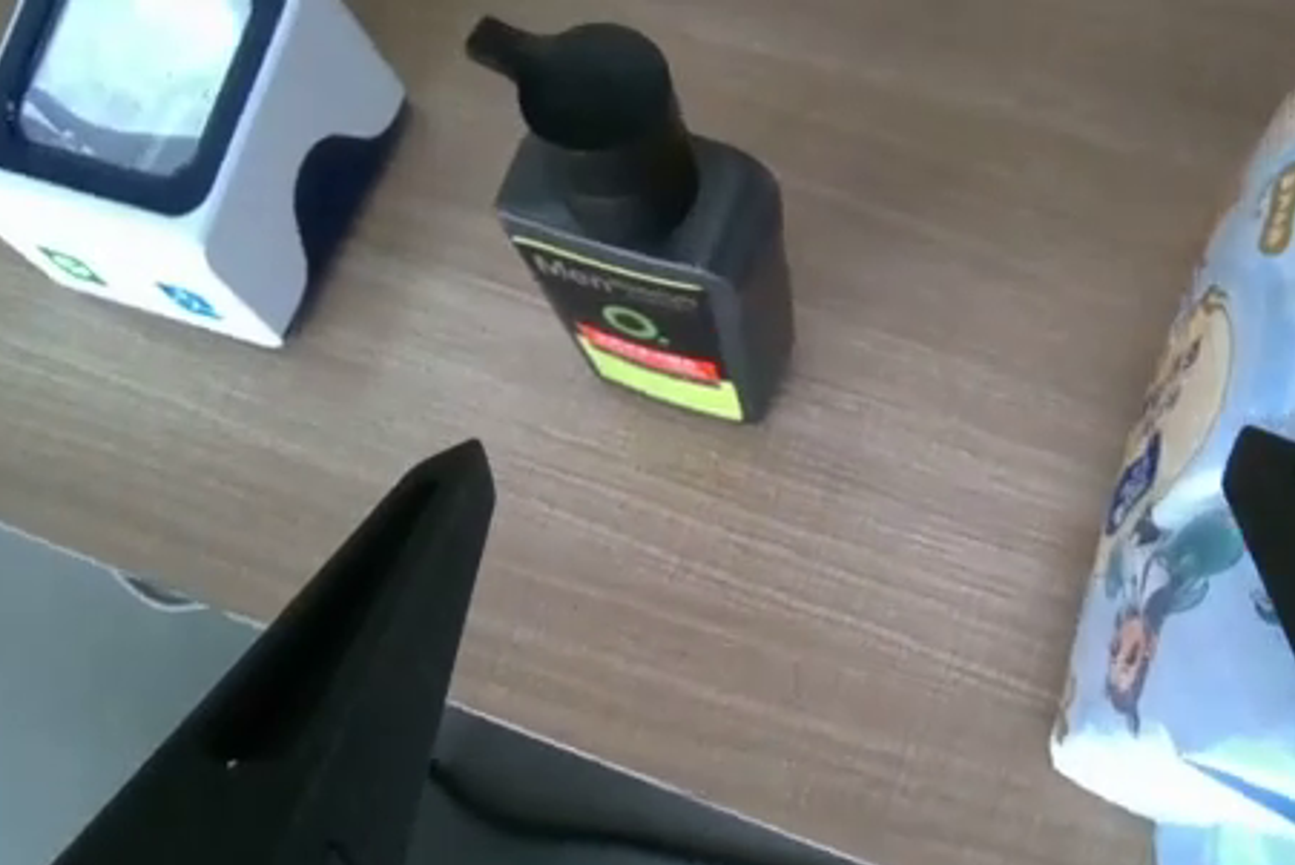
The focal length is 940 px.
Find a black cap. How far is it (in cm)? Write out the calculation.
Position in the image: (590, 73)
Endpoints: (545, 146), (668, 66)
Span in pixels = sqrt((668 - 545)^2 + (146 - 66)^2) = 147 px
Real span: about 3.1 cm
Depth = focal length * real span / span in pixels = 940 * 3.1 / 147 = 19.8 cm
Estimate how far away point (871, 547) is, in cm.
30.5
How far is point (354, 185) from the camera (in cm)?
34.4
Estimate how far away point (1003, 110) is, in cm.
34.5
